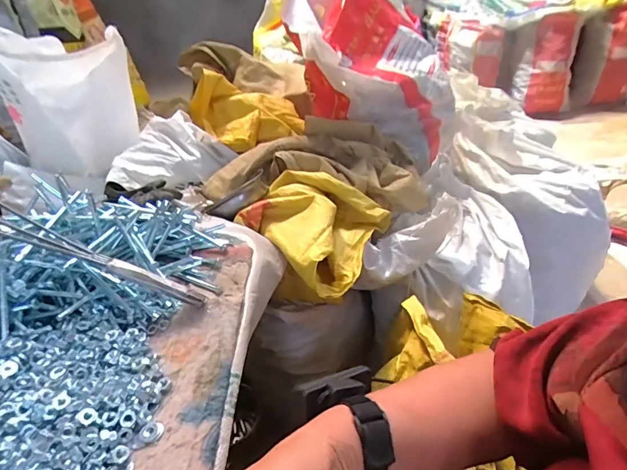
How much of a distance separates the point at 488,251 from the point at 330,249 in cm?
37.8

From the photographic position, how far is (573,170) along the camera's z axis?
104.3 cm

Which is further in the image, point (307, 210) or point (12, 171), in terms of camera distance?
point (12, 171)

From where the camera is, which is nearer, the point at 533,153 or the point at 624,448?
the point at 624,448

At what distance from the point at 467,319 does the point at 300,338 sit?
0.999 ft

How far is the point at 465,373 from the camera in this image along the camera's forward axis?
348 mm

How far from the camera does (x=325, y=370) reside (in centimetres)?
79.7

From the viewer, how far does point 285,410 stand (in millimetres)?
835

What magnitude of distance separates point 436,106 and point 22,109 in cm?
111.5

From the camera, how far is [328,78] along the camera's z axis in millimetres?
742

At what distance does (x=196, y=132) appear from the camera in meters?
0.87

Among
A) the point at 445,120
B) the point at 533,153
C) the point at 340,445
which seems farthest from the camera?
the point at 533,153

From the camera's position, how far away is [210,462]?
345 millimetres

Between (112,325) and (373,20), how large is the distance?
756mm

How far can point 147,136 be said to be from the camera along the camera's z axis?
952 mm

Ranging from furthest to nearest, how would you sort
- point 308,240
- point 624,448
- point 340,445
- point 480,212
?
point 480,212 > point 308,240 > point 340,445 > point 624,448

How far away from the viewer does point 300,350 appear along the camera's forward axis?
770 mm

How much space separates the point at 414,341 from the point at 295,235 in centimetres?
25.5

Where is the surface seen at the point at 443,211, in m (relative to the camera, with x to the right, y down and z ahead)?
(0.232, -0.042, 0.706)

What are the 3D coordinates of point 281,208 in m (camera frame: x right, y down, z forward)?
(-0.053, -0.044, 0.651)

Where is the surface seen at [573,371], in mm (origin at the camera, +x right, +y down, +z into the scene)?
(179, 94, 271)

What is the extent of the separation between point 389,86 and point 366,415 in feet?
2.09

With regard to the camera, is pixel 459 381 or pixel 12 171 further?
pixel 12 171
